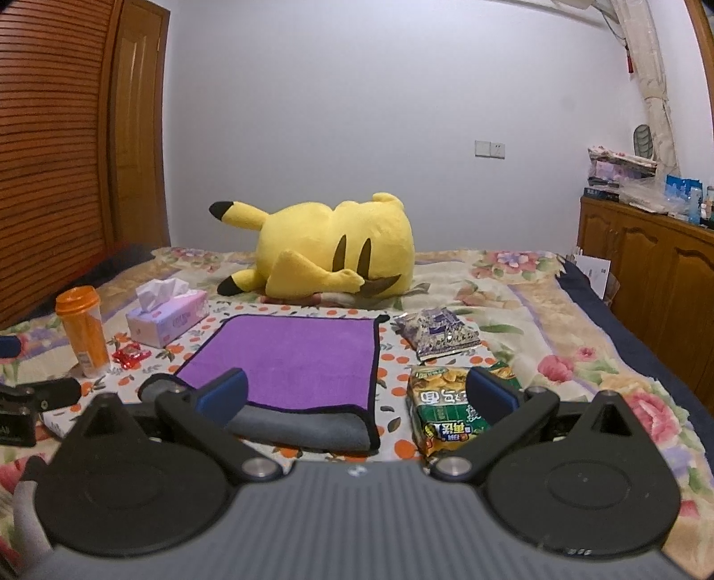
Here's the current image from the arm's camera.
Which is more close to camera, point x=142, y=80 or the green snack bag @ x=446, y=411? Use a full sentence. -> Of point x=142, y=80 and the green snack bag @ x=446, y=411, the shallower in depth is the green snack bag @ x=446, y=411.
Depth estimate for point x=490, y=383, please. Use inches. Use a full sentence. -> From the lens, point x=490, y=383 is about 4.3 inches away.
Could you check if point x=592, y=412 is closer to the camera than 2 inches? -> No
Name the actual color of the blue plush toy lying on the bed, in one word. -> Yellow
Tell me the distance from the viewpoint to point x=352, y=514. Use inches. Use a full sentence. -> The z-distance from the camera to point x=352, y=514 is 1.7 inches.
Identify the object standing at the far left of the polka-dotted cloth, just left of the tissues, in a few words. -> An orange cup with a lid
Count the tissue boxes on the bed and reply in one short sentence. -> There is one tissue box on the bed.
